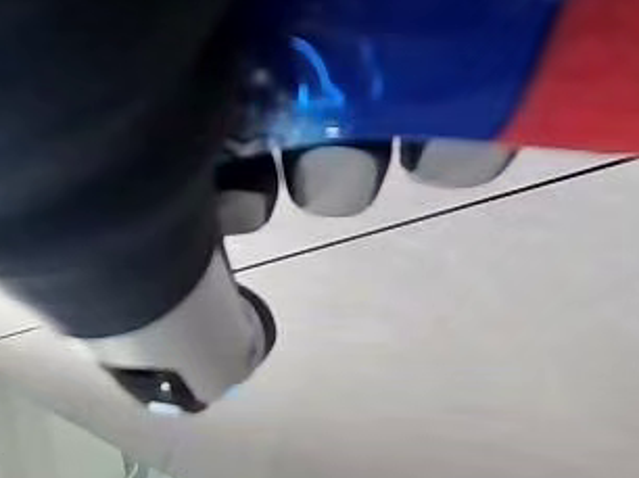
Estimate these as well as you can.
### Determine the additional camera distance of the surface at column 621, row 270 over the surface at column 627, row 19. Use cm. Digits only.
65.6

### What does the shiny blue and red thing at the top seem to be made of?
Glossy plastic or film

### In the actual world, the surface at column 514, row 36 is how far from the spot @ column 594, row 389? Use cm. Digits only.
96.6

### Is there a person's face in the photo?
No, there is no face in the photo.

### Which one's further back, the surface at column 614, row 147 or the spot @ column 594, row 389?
spot @ column 594, row 389

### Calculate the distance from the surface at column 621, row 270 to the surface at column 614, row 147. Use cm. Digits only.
70.1

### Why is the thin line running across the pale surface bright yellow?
The thin line is not yellow; it is dark, close to black.

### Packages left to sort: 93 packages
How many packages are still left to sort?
There are 93 packages left to sort.

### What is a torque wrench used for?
It is used to tighten a bolt or nut to a set amount of turning force.

